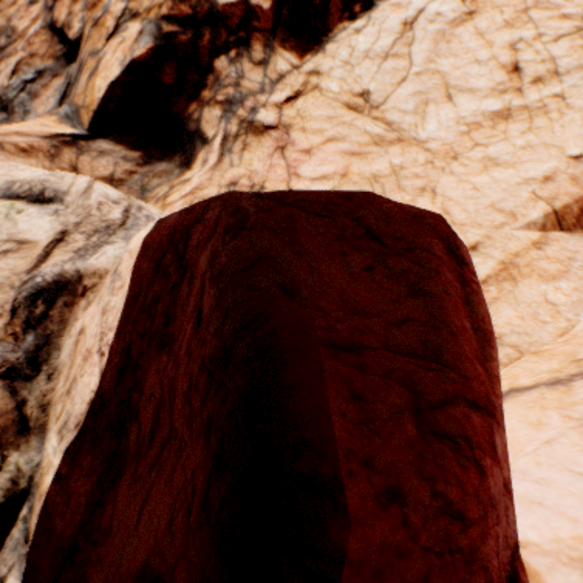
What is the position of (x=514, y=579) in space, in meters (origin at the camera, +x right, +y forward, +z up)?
(0.85, 1.76, -1.10)

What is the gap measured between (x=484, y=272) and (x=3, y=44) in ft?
62.1

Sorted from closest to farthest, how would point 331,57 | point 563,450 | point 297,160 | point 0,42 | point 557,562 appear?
point 557,562
point 563,450
point 297,160
point 331,57
point 0,42

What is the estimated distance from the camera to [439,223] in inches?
107

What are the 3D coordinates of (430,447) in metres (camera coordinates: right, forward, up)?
(0.48, 1.64, -0.54)

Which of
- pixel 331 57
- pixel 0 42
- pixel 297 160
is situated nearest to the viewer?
pixel 297 160

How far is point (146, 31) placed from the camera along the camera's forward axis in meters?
14.7

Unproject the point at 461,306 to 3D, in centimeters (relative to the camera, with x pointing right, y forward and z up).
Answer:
(79, 229, -8)

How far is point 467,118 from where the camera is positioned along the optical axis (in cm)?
1460

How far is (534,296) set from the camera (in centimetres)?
970

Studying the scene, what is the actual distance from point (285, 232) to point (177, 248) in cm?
109

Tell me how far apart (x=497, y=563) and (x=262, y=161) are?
12.6m

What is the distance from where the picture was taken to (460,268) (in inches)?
101

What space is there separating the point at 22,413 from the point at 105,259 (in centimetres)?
162

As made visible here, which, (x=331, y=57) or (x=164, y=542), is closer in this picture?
(x=164, y=542)

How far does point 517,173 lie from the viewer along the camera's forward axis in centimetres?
1241

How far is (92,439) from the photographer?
3.17 m

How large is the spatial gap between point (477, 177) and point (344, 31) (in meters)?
7.42

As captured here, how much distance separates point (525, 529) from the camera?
14.8 feet

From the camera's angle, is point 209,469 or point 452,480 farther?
point 452,480

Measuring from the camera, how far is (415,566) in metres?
1.37

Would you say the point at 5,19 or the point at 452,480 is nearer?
the point at 452,480

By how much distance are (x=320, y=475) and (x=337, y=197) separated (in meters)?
1.66
